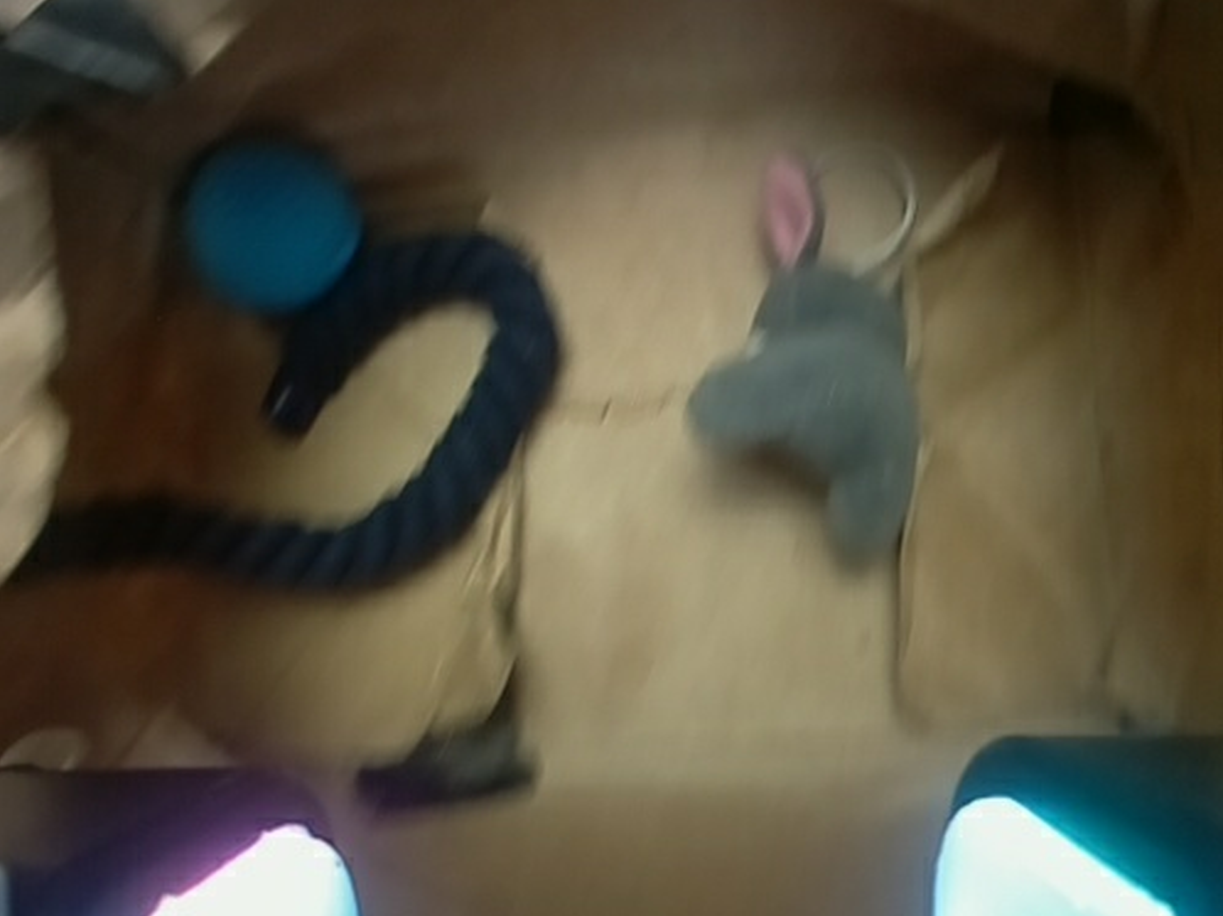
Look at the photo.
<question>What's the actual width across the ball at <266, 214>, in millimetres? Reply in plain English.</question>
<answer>Edge to edge, the ball at <266, 214> spans 42 millimetres.</answer>
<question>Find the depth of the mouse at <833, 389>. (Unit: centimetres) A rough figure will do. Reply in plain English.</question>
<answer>The mouse at <833, 389> is at a depth of 17 centimetres.</answer>
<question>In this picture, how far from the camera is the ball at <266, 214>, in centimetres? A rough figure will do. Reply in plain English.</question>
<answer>From where the picture was taken, the ball at <266, 214> is about 19 centimetres away.</answer>
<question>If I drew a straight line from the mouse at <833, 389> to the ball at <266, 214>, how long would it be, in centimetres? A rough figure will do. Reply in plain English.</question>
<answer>A string stretched from the mouse at <833, 389> to the ball at <266, 214> would measure 14 centimetres.</answer>
